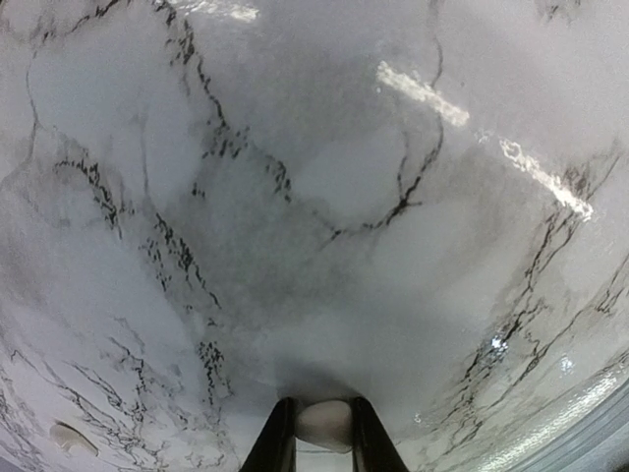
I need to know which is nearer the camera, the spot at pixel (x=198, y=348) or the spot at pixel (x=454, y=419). The spot at pixel (x=198, y=348)
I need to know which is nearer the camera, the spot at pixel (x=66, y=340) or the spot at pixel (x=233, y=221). The spot at pixel (x=233, y=221)
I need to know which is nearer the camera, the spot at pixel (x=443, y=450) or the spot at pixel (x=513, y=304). The spot at pixel (x=513, y=304)
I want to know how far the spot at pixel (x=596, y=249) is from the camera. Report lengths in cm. About 6.3 cm
